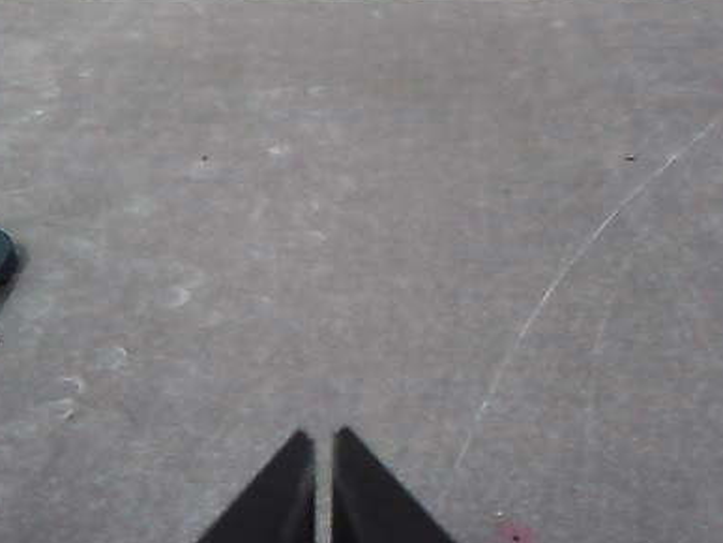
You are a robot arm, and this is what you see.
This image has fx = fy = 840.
Taking depth into account, pixel [585, 491] and pixel [622, 186] are twenty centimetres apart.
Between pixel [42, 455] and pixel [2, 117], the distance is twenty-nine centimetres.
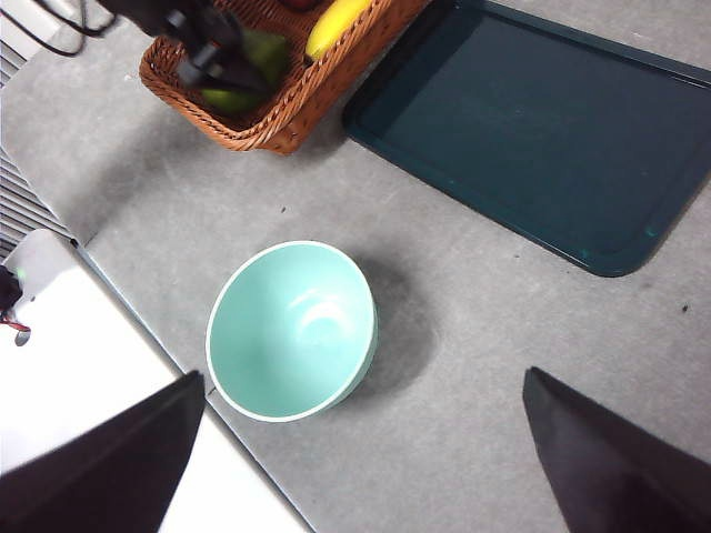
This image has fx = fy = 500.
Taking depth into account, pixel [71, 482] and the avocado at [258, 52] are forty-four centimetres apart.
Between pixel [116, 110] and pixel [46, 184], the distance is eleven centimetres.
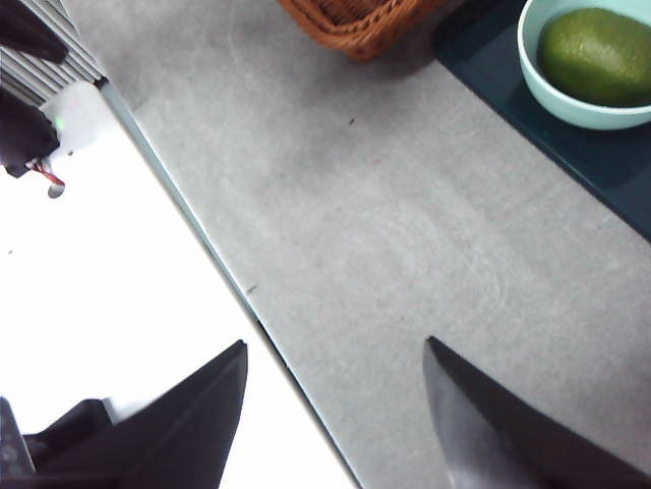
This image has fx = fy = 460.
Taking depth into account, pixel [609, 210] and pixel [585, 393] are twelve centimetres apart.
Between the avocado at [597, 56] and the bowl at [570, 107], the distance is four centimetres.
